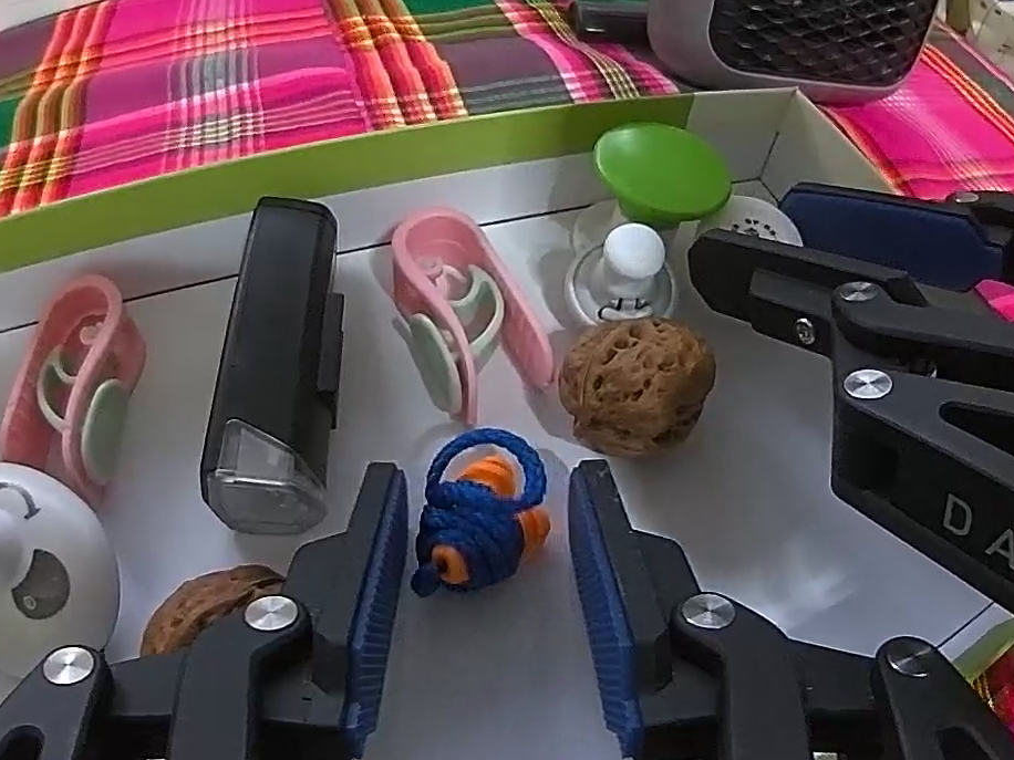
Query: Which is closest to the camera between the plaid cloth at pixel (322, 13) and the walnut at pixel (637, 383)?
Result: It looks like the walnut is nearer.
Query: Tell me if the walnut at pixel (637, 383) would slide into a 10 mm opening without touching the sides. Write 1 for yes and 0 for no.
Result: 0
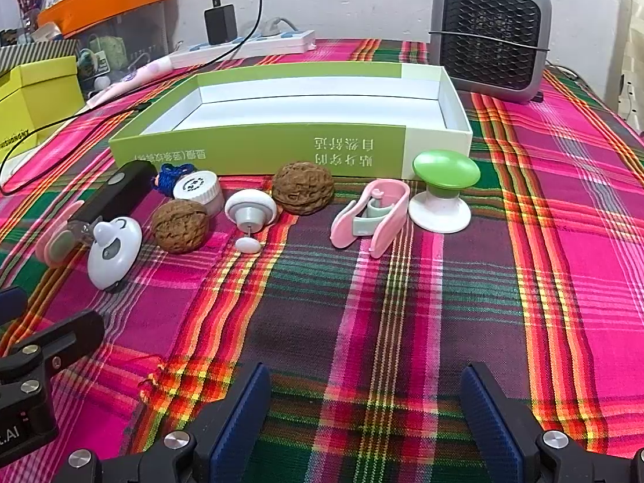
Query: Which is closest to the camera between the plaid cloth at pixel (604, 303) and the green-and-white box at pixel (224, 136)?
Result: It looks like the plaid cloth is nearer.
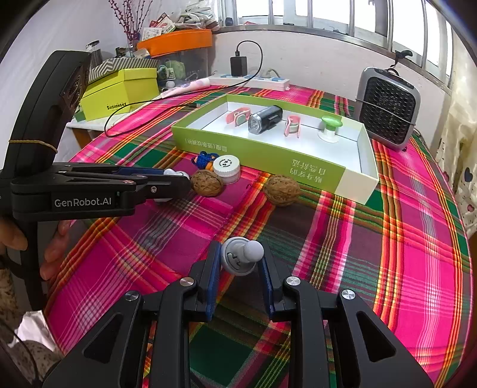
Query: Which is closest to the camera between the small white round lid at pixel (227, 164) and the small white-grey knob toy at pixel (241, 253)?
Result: It looks like the small white-grey knob toy is nearer.
